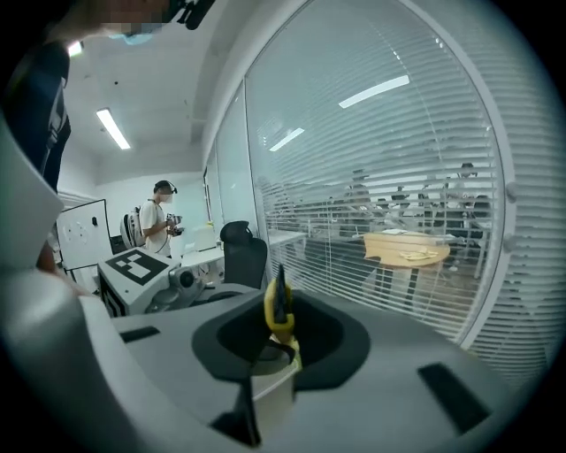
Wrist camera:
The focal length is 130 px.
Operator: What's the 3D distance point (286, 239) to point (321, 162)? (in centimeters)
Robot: 43.6 cm
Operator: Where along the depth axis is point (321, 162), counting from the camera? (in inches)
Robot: 17.8 in
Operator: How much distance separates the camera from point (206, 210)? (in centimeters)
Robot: 343.3 cm
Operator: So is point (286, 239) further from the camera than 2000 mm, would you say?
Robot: no
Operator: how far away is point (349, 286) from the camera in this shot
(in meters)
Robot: 0.460 m
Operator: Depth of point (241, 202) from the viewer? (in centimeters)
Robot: 109.8 cm
